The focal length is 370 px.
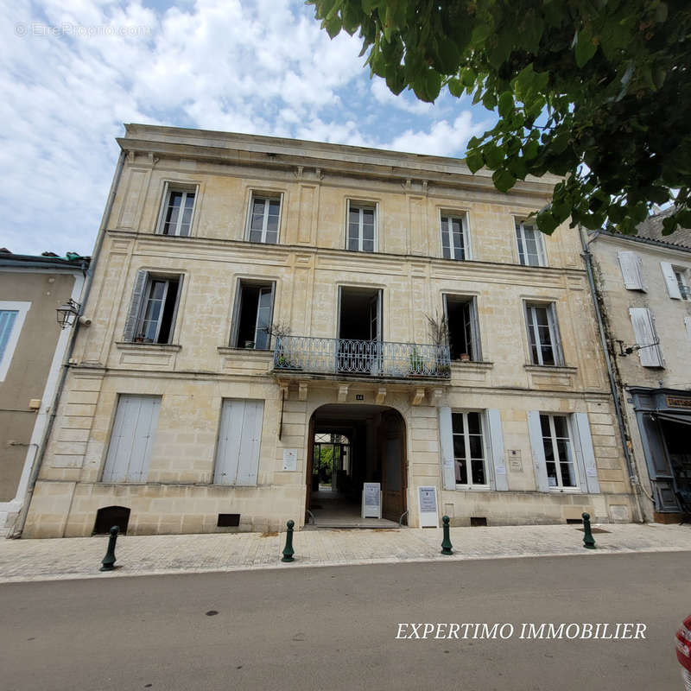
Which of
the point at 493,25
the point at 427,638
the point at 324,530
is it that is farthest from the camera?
the point at 324,530

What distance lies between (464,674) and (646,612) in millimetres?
2663

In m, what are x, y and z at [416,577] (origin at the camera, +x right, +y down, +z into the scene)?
(1.01, 3.30, 5.20)

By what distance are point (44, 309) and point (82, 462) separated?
3.92m

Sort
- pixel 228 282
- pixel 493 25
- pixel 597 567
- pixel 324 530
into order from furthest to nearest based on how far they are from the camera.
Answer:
pixel 228 282 → pixel 324 530 → pixel 597 567 → pixel 493 25

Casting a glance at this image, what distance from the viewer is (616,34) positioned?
6.62 feet

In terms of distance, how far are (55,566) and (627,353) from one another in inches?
549

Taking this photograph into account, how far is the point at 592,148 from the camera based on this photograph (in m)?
2.71

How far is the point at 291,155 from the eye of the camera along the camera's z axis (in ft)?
36.5

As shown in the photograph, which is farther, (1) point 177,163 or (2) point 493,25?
(1) point 177,163

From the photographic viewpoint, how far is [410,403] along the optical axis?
30.8 ft

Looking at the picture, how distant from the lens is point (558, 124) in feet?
9.75

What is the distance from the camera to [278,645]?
10.8 ft

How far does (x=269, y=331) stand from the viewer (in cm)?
945

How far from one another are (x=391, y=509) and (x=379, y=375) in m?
3.67

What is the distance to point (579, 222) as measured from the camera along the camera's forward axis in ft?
10.5

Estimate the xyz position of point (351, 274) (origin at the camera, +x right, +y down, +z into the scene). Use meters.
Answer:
(0.16, -2.02, 10.38)

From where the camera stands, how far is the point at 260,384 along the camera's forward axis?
9.11 metres

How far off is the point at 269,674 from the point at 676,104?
514 cm

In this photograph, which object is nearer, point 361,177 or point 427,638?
point 427,638

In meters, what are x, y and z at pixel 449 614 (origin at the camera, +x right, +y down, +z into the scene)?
(1.11, 2.88, 3.92)

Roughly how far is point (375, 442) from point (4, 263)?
11085 millimetres

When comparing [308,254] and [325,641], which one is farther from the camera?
[308,254]
